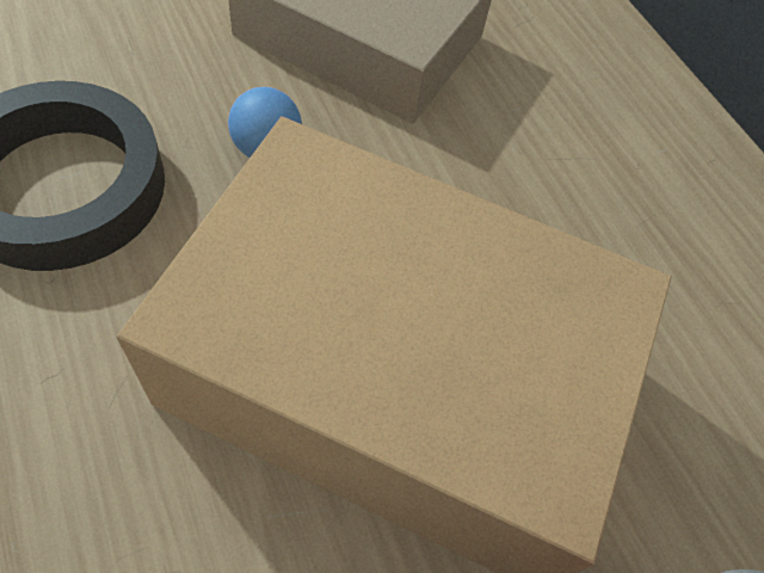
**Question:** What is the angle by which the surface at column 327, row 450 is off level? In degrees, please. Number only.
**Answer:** 90

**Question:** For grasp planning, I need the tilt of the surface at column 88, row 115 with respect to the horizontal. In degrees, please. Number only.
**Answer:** 90

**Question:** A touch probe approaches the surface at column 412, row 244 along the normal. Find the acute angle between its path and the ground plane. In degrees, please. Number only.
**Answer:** 90

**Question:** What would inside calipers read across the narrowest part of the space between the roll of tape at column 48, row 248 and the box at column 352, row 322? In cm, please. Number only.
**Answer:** 5.8

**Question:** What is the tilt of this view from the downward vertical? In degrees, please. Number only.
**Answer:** 31

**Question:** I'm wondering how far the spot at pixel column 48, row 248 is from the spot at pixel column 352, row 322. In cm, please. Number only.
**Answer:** 16.3

